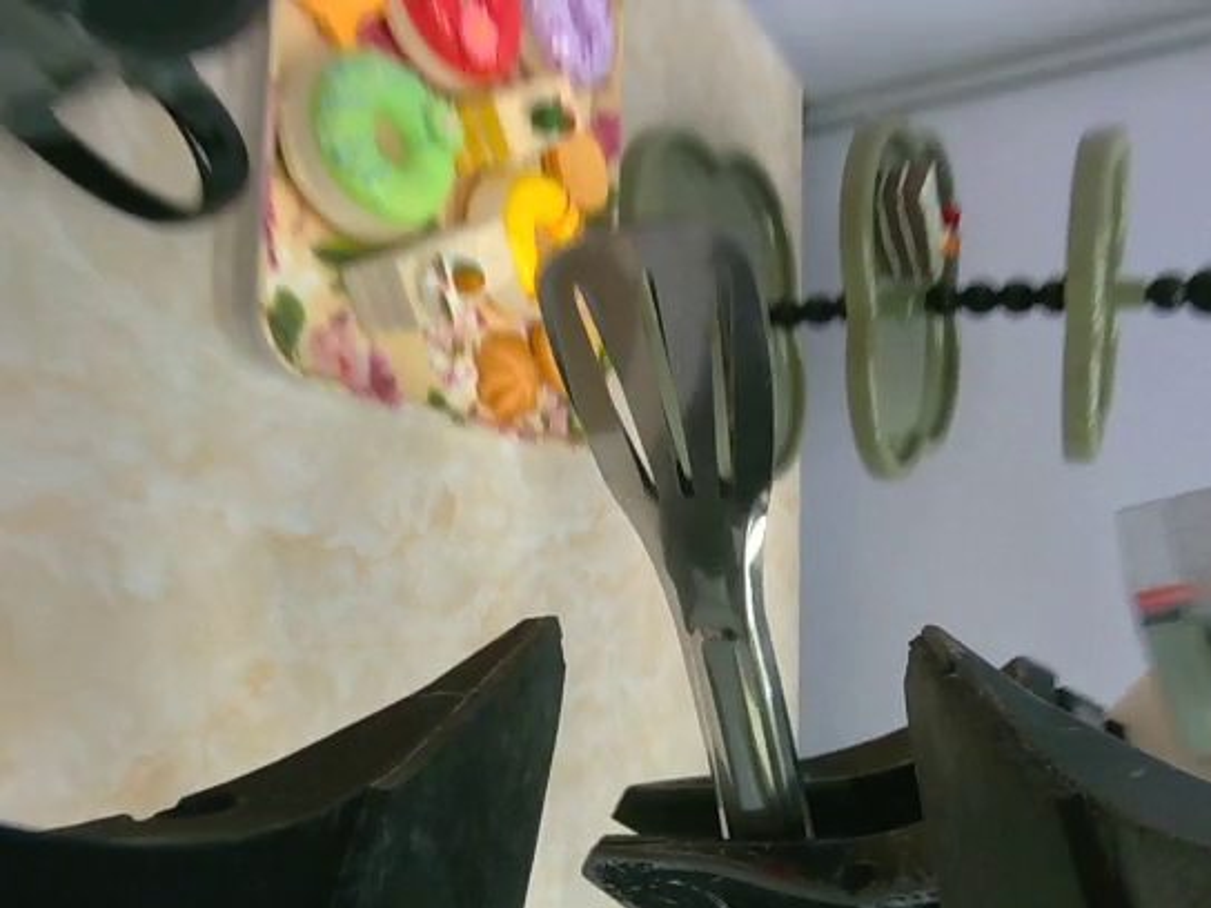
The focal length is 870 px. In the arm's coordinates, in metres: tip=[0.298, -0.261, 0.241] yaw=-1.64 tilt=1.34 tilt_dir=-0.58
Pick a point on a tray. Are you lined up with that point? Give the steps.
Tray: at (314, 334)
Going straight down, the gripper lands at: (36, 653)
Offset right in the image: about 0.077 m
Offset up in the image: about 0.122 m
Image right, in the arm's axes = (cos(yaw), sin(yaw)) = (cos(-1.64), sin(-1.64)) = (-0.069, -0.998)
Image up, in the arm's axes = (-sin(yaw), cos(yaw)) = (0.998, -0.069)
Move = offset right * image right + offset up * image up = 0.077 * (-0.069, -0.998) + 0.122 * (0.998, -0.069) = (0.116, -0.085) m
New position = tip + move = (0.298, -0.261) + (0.116, -0.085) = (0.414, -0.346) m
Distance to move = sqrt(0.116^2 + (-0.085)^2) = 0.144 m
Lined up (within 0.02 m)? 0.144 >= 0.02, so no
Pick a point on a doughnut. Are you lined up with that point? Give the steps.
Doughnut: at (368, 139)
Going straight down, the gripper lands at: (36, 653)
Offset right in the image: about 0.066 m
Offset up in the image: about 0.187 m
Image right, in the arm's axes = (cos(yaw), sin(yaw)) = (cos(-1.64), sin(-1.64)) = (-0.069, -0.998)
Image up, in the arm's axes = (-sin(yaw), cos(yaw)) = (0.998, -0.069)
Move = offset right * image right + offset up * image up = 0.066 * (-0.069, -0.998) + 0.187 * (0.998, -0.069) = (0.182, -0.079) m
New position = tip + move = (0.298, -0.261) + (0.182, -0.079) = (0.480, -0.340) m
Distance to move = sqrt(0.182^2 + (-0.079)^2) = 0.198 m
Lined up (within 0.02 m)? 0.198 >= 0.02, so no
